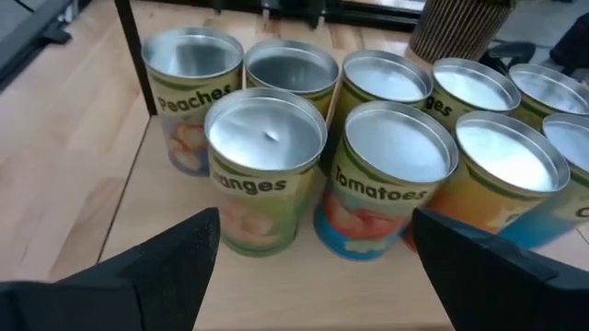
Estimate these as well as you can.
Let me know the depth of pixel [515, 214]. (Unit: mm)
about 184 mm
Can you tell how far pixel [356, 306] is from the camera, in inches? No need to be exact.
about 8 in
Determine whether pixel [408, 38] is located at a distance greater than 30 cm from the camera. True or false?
true
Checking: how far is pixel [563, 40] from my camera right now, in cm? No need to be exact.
about 227 cm
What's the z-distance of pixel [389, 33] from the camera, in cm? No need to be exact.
about 60 cm
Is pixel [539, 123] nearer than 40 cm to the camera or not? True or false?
true
